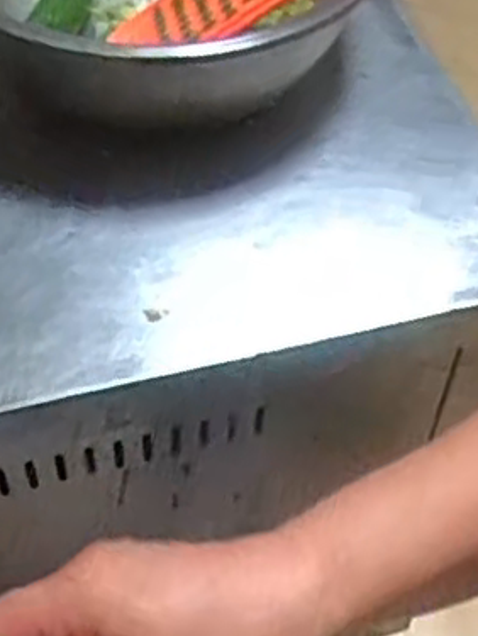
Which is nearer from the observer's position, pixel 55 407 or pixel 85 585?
pixel 85 585

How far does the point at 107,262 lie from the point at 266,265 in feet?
0.341

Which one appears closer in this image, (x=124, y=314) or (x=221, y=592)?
(x=221, y=592)

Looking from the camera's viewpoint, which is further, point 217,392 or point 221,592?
point 217,392

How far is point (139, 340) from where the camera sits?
66.4 centimetres

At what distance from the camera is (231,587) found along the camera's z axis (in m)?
0.364

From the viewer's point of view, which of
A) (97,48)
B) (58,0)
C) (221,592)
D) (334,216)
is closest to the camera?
(221,592)

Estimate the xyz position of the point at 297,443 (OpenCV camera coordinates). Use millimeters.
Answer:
(44, 95, 827)

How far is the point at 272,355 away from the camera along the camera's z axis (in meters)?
0.668

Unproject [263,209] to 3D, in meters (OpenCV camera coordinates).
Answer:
(0.017, -0.074, 0.730)

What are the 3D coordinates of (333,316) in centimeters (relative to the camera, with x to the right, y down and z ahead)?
(5.9, -0.1, 68.5)

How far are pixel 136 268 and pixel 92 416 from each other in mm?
99

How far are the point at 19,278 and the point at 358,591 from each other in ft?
1.279

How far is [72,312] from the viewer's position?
679mm

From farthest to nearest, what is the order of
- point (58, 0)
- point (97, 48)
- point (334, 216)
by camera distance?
point (58, 0)
point (334, 216)
point (97, 48)

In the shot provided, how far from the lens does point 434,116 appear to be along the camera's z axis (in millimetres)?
805

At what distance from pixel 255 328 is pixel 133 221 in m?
0.117

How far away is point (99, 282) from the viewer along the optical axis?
2.255 feet

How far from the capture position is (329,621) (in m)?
0.368

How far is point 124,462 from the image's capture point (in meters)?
0.758

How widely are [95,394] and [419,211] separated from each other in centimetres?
26.3

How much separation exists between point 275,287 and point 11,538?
0.299 metres

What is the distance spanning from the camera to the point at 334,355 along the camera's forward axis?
0.698 meters
